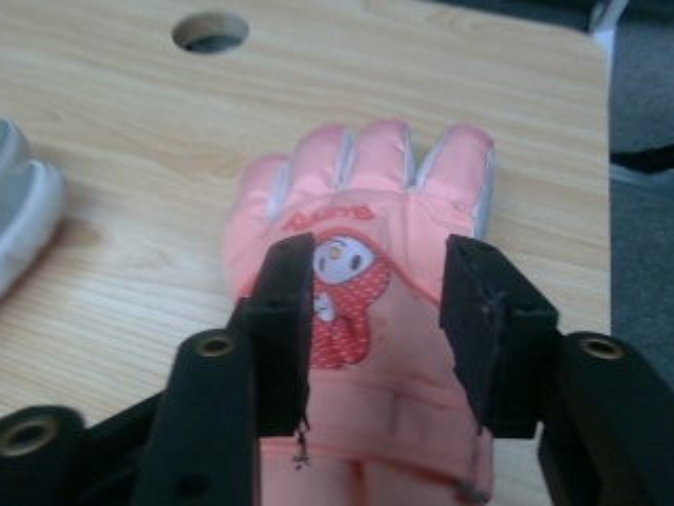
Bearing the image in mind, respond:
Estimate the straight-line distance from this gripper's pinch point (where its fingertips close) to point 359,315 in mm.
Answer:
28

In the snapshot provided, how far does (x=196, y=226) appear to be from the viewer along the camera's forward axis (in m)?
0.213

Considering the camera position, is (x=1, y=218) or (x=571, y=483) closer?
(x=571, y=483)

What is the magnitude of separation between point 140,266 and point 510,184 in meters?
0.181

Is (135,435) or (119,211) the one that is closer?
(135,435)

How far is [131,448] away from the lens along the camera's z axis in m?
0.063

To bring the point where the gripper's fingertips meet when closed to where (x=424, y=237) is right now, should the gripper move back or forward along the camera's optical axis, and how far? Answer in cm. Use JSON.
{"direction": "forward", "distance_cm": 4.3}

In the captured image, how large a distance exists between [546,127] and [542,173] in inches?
1.44

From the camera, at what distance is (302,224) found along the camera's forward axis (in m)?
0.161

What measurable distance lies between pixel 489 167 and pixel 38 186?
185mm

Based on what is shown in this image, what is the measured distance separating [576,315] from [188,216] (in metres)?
0.178

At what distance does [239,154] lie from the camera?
0.238m

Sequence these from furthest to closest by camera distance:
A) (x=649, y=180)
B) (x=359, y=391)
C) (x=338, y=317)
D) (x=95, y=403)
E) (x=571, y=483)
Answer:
(x=649, y=180), (x=95, y=403), (x=338, y=317), (x=359, y=391), (x=571, y=483)

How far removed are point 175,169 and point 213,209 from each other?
0.034 m

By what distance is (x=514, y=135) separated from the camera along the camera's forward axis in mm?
250

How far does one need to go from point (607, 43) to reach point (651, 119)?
0.303m

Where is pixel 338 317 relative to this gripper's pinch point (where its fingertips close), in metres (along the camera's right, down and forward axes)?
(-0.008, 0.013, 0.028)

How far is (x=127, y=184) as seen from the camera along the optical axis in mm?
226

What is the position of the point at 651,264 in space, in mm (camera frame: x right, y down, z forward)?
(627, 23, 909)

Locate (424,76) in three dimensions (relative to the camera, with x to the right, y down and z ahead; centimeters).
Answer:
(5.3, -10.6, 27.6)

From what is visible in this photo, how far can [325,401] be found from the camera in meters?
0.119

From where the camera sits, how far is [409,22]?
308mm

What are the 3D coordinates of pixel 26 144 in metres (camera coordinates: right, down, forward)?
(-0.141, -0.049, 0.205)

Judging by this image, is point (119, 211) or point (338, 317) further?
point (119, 211)

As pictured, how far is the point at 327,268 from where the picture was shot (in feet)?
0.488

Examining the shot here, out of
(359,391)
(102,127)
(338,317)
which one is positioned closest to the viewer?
(359,391)

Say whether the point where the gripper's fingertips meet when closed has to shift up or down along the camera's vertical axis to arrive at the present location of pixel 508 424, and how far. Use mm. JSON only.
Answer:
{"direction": "down", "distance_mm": 23}
